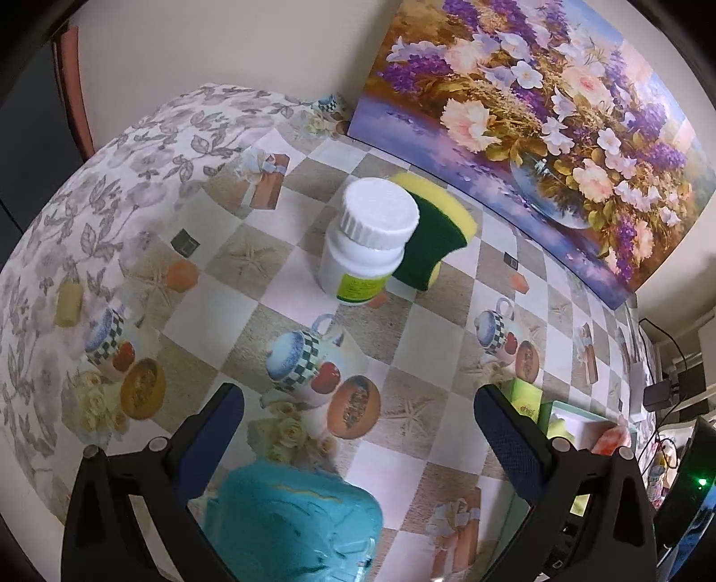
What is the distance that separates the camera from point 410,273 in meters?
0.248

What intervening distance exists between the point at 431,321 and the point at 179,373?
228mm

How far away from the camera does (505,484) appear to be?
20.2cm

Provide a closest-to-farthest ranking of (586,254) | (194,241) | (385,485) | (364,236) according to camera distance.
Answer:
(364,236) < (385,485) < (194,241) < (586,254)

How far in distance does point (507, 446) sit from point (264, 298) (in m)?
0.206

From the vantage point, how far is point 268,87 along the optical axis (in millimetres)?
376

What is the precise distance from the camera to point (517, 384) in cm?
22.5

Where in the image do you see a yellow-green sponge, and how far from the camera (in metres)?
[432,228], 0.192 metres

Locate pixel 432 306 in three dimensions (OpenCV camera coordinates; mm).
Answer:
(74, -1, 262)

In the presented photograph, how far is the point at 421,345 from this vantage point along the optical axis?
0.798 ft

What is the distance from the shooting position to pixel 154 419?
159 mm

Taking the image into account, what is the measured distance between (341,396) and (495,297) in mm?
206

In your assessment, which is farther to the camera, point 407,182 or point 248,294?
point 248,294

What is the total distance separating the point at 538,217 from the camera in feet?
1.097

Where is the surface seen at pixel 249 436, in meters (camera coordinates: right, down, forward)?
(-0.080, 0.096, 0.179)

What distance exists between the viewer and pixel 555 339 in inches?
11.31

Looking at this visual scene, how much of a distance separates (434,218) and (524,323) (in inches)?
7.61

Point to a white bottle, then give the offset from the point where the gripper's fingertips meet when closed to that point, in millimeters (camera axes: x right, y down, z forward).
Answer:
[367,242], offset (7, -74, 32)
